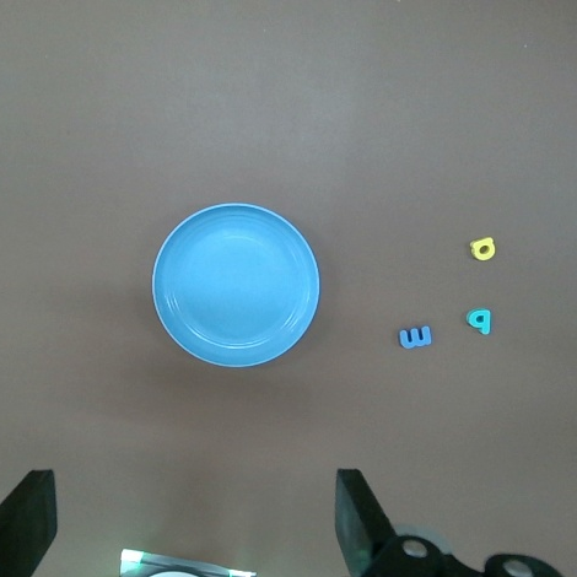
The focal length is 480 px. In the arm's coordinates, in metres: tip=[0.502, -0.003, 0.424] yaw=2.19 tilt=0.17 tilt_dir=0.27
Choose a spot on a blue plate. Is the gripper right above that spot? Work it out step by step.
Blue plate: pixel (236, 275)
Where the gripper would land: (238, 264)
Error right in the picture ≈ -0.003 m
Error up in the picture ≈ -0.013 m
Picture right, in the arm's axes = (cos(yaw), sin(yaw)) = (cos(2.19), sin(2.19)) = (-0.580, 0.814)
Picture up, in the arm's axes = (-sin(yaw), cos(yaw)) = (-0.814, -0.580)
Move = error right · picture right + error up · picture up = -0.003 · (-0.580, 0.814) + (-0.013) · (-0.814, -0.580) = (0.012, 0.005) m
New position = tip + move = (0.502, -0.003) + (0.012, 0.005) = (0.514, 0.002) m
Length of the move = √(0.012² + 0.005²) = 0.013 m
Lined up (within 0.02 m)? 0.013 < 0.02, so yes
